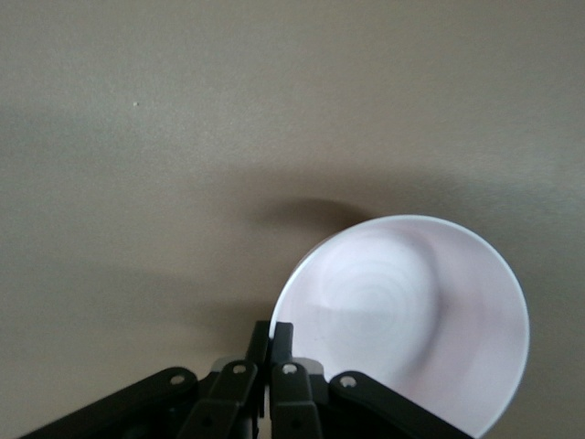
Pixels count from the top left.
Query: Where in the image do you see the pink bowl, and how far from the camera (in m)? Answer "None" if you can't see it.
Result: 411,315, 0.192 meters
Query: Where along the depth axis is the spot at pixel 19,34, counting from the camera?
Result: 0.176 meters.
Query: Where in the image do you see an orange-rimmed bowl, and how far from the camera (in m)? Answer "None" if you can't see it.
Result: None
